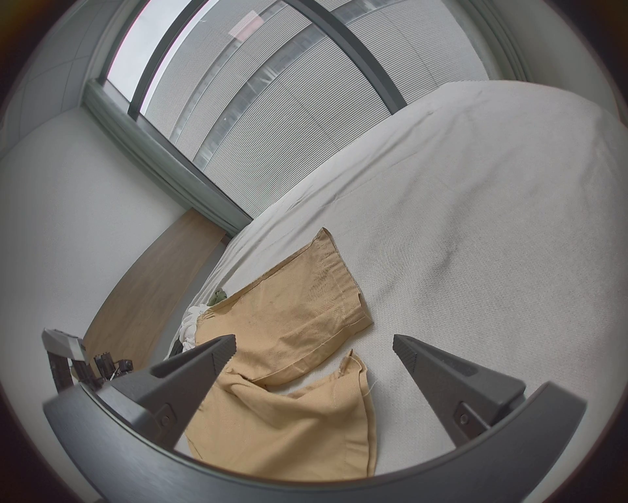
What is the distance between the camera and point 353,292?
194mm

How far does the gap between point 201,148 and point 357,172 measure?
1.332 metres

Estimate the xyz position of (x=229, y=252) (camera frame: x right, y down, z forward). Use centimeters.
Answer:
(-57.1, -0.2, 108.7)

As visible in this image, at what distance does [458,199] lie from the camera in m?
0.165

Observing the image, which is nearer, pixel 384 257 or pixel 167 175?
pixel 384 257

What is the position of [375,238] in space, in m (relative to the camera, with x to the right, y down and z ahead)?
(0.090, -0.020, 0.233)

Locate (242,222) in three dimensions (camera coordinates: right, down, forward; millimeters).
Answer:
(-597, -249, 1354)

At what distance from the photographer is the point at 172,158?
37.27 inches

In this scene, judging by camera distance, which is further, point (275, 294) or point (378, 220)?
point (275, 294)

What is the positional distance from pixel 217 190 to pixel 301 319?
1388 mm

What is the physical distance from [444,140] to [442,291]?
0.324 metres

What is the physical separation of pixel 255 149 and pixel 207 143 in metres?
0.434

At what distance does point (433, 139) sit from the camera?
0.280 meters

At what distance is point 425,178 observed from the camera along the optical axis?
0.757ft

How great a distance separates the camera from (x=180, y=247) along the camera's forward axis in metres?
1.042

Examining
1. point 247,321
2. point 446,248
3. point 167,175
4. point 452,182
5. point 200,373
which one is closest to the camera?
point 200,373

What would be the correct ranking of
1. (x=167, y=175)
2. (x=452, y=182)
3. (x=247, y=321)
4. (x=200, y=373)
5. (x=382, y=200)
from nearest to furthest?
(x=200, y=373), (x=452, y=182), (x=382, y=200), (x=247, y=321), (x=167, y=175)

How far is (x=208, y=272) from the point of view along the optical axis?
1162 millimetres

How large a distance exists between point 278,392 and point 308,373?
0.188 feet

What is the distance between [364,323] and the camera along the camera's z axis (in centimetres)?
15.5

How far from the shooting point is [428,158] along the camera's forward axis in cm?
25.4

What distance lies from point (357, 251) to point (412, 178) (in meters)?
0.166

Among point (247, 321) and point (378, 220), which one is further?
point (247, 321)
